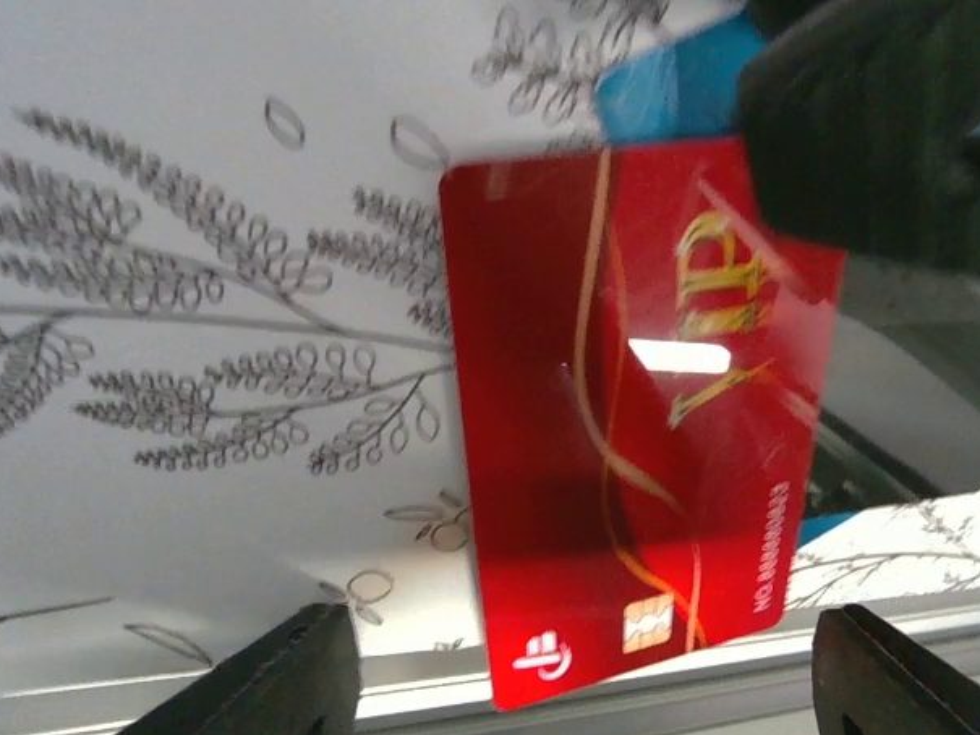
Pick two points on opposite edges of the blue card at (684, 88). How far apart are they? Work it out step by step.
Real span ~ 1.1 cm
Edge pixels: (668, 47), (705, 137)
Apparent span = sqrt((705 - 668)**2 + (137 - 47)**2) = 97 px
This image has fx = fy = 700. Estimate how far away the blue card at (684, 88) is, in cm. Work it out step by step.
Distance = focal length * real span / apparent span = 700 * 1.1 / 97 = 7.9 cm
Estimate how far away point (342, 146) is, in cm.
7.1
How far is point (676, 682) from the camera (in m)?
0.13
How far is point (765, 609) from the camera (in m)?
0.13
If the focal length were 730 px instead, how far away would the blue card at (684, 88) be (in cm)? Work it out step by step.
Distance = focal length * real span / apparent span = 730 * 1.1 / 97 = 8.3 cm
